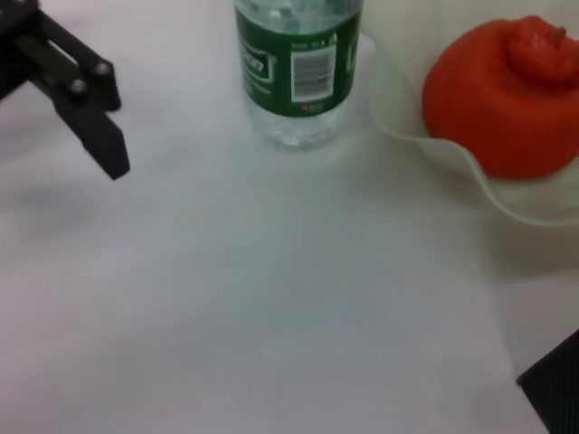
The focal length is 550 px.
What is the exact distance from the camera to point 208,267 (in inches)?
10.54

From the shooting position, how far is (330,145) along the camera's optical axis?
1.012 feet

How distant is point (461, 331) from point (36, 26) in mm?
219

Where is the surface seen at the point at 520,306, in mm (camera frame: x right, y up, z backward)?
(104, -41, -256)

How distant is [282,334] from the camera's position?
249 mm

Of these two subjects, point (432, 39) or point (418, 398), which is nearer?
point (418, 398)

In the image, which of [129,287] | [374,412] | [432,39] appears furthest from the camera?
[432,39]

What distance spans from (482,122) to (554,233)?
0.224 feet

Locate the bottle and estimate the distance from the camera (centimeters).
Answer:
[298, 63], 24.9 centimeters

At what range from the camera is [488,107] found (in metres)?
0.260

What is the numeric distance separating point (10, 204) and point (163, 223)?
0.081 m

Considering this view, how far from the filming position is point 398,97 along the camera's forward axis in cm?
30.9

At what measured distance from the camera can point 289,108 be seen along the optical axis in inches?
10.77

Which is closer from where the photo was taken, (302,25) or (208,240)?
(302,25)

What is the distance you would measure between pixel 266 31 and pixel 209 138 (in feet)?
0.291

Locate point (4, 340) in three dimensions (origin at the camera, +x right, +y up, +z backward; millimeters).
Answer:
(-131, -55, -248)

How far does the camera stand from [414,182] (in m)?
0.294

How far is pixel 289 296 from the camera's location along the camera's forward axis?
0.851 ft
